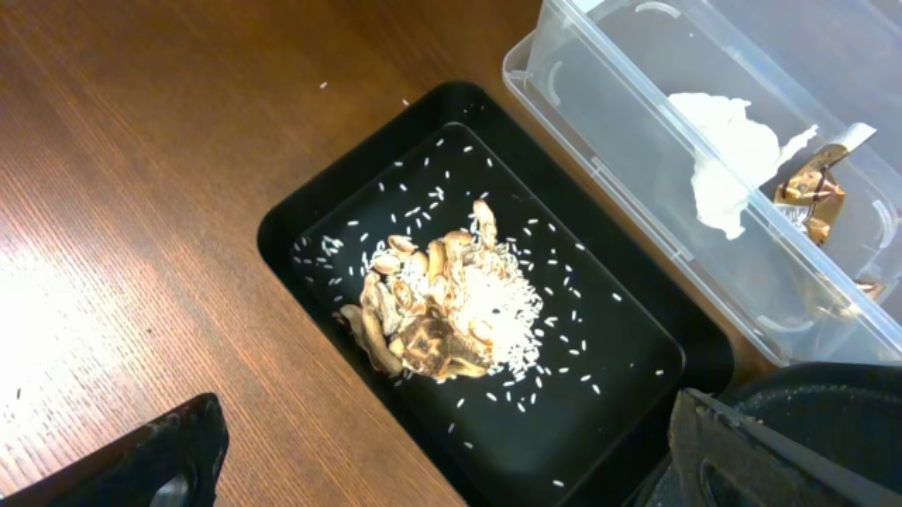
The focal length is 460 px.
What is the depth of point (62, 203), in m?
0.324
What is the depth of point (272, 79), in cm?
36.1
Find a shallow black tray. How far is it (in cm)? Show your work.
Position in the image: (587, 437)
Endpoints: (342, 158), (648, 471)
Apparent span = sqrt((648 - 342)**2 + (471 - 158)**2) = 438 px
Physical span ~ 28.9 cm
Distance = focal length * physical span / apparent span = 460 * 28.9 / 438 = 30.4 cm
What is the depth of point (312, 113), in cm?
35.5
